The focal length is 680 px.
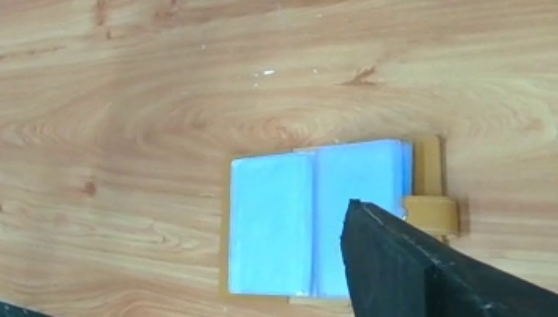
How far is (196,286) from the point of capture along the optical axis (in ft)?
1.638

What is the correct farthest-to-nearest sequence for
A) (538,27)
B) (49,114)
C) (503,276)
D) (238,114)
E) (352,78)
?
(49,114)
(238,114)
(352,78)
(538,27)
(503,276)

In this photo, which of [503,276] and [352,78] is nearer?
[503,276]

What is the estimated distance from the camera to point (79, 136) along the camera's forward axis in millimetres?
598

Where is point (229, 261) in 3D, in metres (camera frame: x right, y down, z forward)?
(-0.037, 0.073, 0.488)

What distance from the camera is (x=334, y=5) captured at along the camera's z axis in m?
0.480

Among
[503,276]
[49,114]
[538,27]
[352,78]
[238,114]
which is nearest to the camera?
[503,276]

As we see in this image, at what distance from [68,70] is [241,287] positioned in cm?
29.2

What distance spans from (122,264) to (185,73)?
164 millimetres

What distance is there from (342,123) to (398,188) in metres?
0.069

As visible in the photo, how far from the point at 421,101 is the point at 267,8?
0.473ft

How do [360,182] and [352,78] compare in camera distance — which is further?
[352,78]

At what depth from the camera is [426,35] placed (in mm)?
441

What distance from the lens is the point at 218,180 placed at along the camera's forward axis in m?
0.506

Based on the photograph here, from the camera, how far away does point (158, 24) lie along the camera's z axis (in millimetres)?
570

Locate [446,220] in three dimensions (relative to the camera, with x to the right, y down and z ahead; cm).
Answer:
(9.1, 3.4, 40.2)

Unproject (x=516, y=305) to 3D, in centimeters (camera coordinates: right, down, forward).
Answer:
(2.9, 1.8, 9.1)

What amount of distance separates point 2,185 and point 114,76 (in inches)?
6.90

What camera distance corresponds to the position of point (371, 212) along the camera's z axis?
0.136 meters

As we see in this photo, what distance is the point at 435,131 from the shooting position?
1.404ft

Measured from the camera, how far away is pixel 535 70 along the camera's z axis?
0.404 meters
